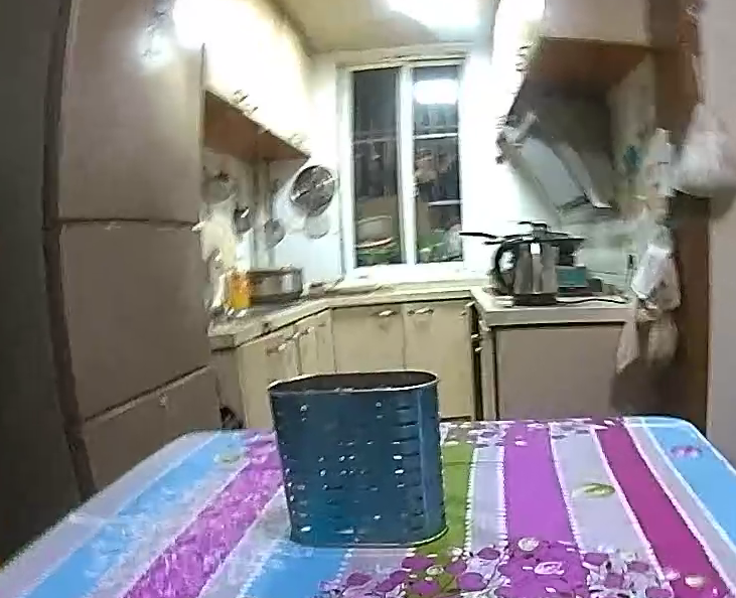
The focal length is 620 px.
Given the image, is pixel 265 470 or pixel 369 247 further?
pixel 369 247

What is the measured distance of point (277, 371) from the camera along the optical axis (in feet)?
7.666

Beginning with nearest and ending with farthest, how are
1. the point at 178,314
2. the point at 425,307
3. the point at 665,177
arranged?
the point at 178,314 → the point at 665,177 → the point at 425,307

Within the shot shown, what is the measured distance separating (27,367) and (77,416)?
5.70 inches

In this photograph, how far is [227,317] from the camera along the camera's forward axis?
2.744 meters

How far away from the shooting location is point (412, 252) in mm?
3897

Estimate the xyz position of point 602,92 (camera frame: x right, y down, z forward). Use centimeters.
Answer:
(90.3, -89.6, 234.4)

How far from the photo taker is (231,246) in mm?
3351

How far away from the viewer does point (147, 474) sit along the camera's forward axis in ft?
2.568

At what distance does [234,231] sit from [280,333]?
121.3 cm

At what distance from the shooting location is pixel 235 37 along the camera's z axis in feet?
7.841

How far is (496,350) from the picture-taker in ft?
6.082

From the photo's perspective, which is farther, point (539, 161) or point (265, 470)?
point (539, 161)

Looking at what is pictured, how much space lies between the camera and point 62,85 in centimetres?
98.8

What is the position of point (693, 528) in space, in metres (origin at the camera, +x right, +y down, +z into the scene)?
(0.284, 0.198, 0.462)

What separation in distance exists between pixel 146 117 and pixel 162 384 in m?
0.578

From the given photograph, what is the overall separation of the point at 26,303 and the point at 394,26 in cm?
293.2

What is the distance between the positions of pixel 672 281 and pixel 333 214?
99.50 inches

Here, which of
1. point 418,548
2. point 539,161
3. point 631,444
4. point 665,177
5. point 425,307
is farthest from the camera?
point 425,307

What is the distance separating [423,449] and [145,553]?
0.975ft

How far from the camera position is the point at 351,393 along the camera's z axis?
0.503m

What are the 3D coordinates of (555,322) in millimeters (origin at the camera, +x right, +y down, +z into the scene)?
(566, 66, 1821)

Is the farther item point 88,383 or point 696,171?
point 696,171
